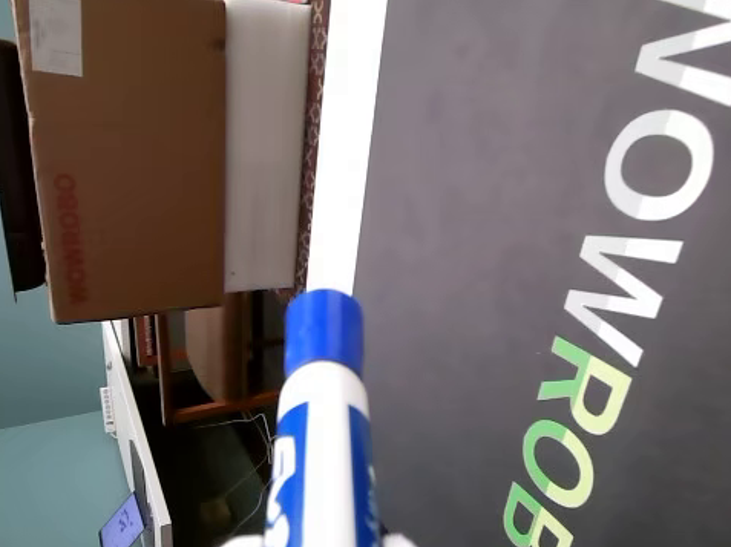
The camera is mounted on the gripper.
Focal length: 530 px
Q1. How far does point <474, 285> lie from the point of view of this shot?
A1. 28.2 centimetres or so.

Q2. How far does point <308, 150> lie from the point of view of this shot?
A2. 76.0 centimetres or so.

Q3. How far does point <626, 129> lie from the point of view of this shot?
A3. 20.8 centimetres or so.

